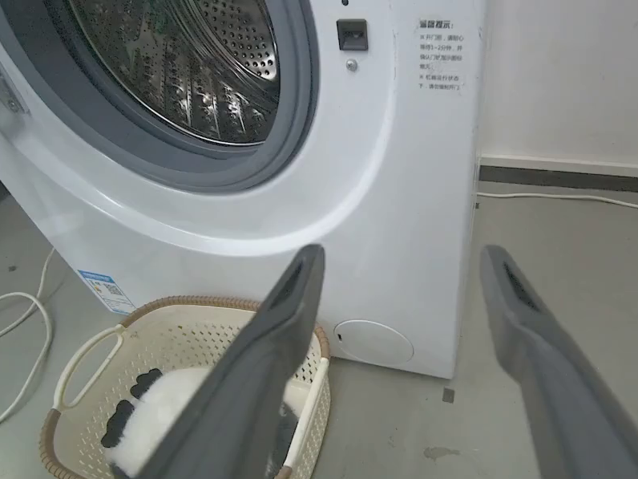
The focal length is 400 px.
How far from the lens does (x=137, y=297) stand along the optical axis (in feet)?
2.232

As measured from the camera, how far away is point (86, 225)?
58.2 centimetres

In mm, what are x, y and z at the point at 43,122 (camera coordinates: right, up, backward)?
(-311, 134, -497)

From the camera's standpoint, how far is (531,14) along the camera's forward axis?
25.30 inches

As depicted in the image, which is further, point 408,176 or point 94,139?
point 94,139

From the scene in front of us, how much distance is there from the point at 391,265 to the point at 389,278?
2.0 cm

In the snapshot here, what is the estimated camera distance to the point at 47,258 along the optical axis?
980 mm

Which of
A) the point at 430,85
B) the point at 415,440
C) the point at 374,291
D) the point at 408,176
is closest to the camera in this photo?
the point at 430,85

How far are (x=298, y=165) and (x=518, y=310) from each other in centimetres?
33.2

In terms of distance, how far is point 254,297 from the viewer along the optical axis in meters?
0.550

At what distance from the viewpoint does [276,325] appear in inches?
3.34

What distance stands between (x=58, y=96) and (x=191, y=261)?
230 millimetres

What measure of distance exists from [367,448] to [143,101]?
21.25 inches

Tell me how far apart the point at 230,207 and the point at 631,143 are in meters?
0.783

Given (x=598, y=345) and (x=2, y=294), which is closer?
(x=598, y=345)

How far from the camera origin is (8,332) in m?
0.831

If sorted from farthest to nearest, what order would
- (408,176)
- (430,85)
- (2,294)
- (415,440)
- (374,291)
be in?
1. (2,294)
2. (415,440)
3. (374,291)
4. (408,176)
5. (430,85)

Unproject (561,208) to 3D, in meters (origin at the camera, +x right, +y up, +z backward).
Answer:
(0.522, 0.068, -0.772)

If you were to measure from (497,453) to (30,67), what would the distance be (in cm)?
69.7

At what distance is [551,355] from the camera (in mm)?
69

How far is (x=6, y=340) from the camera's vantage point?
817 millimetres

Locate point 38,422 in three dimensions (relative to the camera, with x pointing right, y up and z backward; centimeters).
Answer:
(-42.5, -28.0, -66.9)

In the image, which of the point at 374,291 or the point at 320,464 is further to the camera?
the point at 320,464
